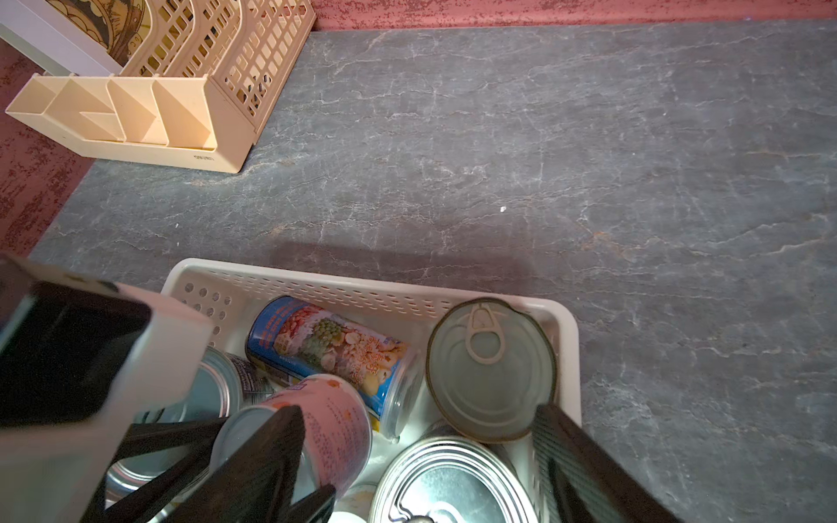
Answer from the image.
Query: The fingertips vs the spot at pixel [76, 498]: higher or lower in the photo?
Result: Higher
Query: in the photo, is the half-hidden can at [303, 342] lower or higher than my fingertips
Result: Higher
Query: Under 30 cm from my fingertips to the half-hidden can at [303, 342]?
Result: Yes
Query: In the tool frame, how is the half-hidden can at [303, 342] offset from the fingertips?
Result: Left 9.0 cm; down 7.6 cm; forward 12.1 cm
